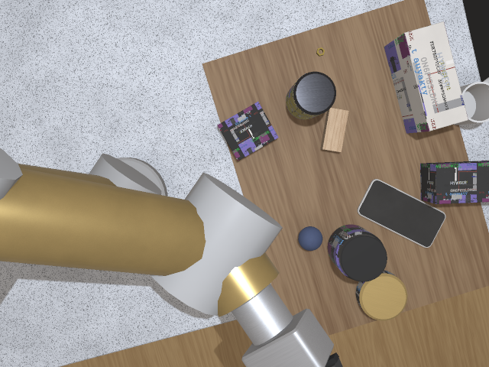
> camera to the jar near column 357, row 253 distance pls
Roughly 782 millimetres
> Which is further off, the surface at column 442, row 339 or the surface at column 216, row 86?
The surface at column 442, row 339
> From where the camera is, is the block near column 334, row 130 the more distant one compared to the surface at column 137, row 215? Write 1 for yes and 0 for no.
1
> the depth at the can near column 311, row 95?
Roughly 743 millimetres
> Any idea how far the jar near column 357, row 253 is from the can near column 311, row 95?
Roughly 260 millimetres
